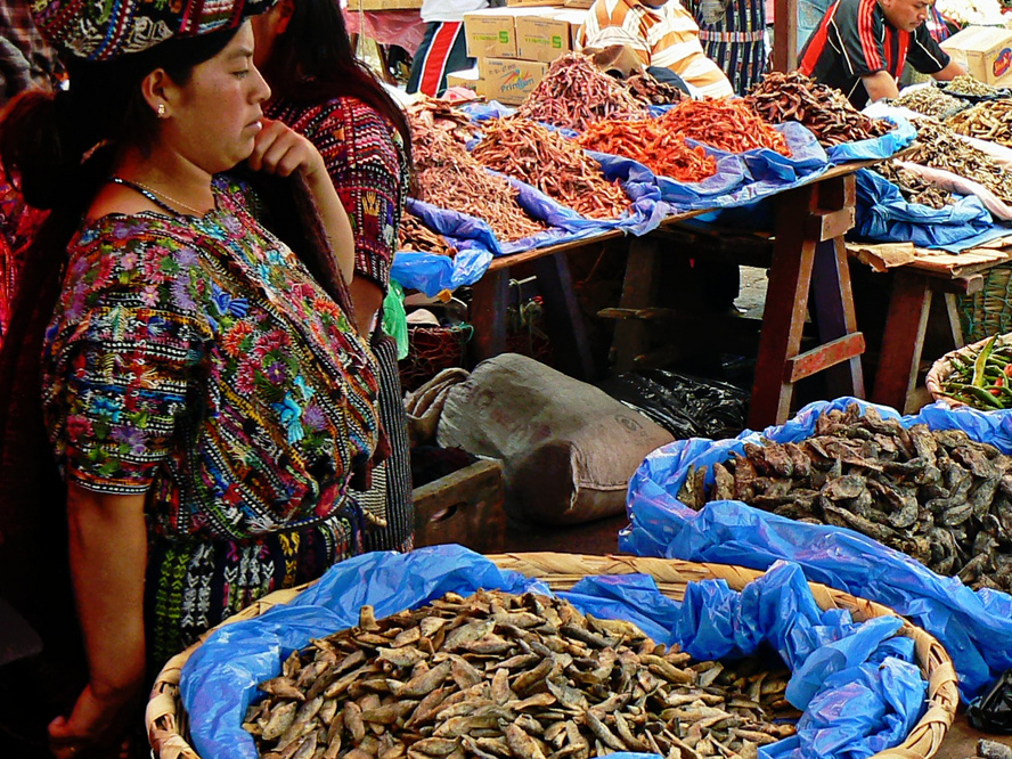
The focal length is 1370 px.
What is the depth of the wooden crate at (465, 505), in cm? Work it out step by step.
Opposite edges: (485, 457), (485, 553)
Actual span ≈ 28.4 cm
Apparent span = 553 - 457 = 96 px
Depth = focal length * actual span / apparent span = 1370 * 28.4 / 96 = 405.3 cm
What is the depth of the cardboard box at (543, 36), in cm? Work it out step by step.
Opposite edges: (515, 36), (573, 36)
Actual span ≈ 27.7 cm
Apparent span = 573 - 515 = 58 px
Depth = focal length * actual span / apparent span = 1370 * 27.7 / 58 = 654.3 cm
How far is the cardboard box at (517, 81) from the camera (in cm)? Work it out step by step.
Opposite edges: (478, 62), (547, 69)
Actual span ≈ 34.0 cm
Apparent span = sqrt((547 - 478)^2 + (69 - 62)^2) = 69 px
Depth = focal length * actual span / apparent span = 1370 * 34.0 / 69 = 675.1 cm
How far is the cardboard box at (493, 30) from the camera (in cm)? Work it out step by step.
Opposite edges: (465, 32), (515, 32)
Actual span ≈ 24.6 cm
Apparent span = 515 - 465 = 50 px
Depth = focal length * actual span / apparent span = 1370 * 24.6 / 50 = 674.0 cm
